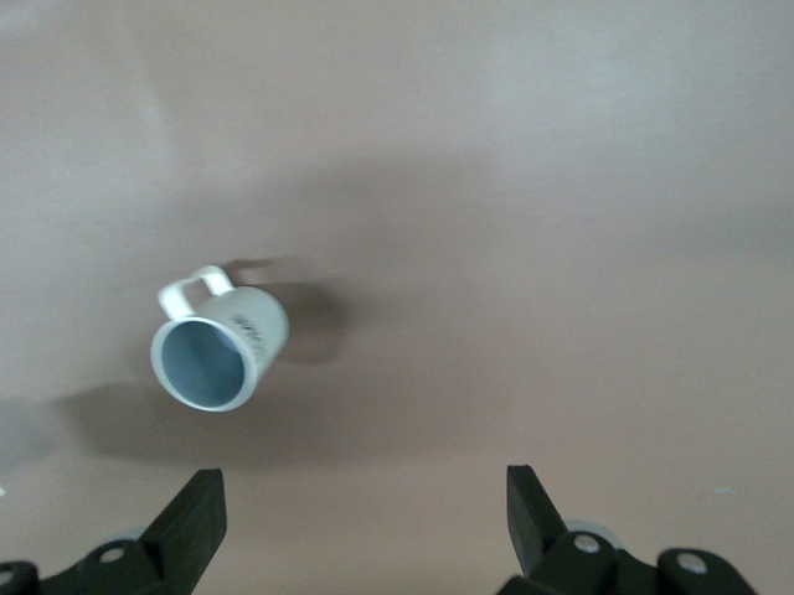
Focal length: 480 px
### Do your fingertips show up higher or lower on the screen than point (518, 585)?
In the photo, the fingertips appear higher than point (518, 585).

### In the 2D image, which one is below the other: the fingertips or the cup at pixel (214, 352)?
In the 2D image, the fingertips are below the cup at pixel (214, 352).

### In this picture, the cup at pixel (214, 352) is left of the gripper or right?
Should be left.

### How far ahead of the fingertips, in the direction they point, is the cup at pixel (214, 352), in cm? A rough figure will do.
Around 28 cm forward.

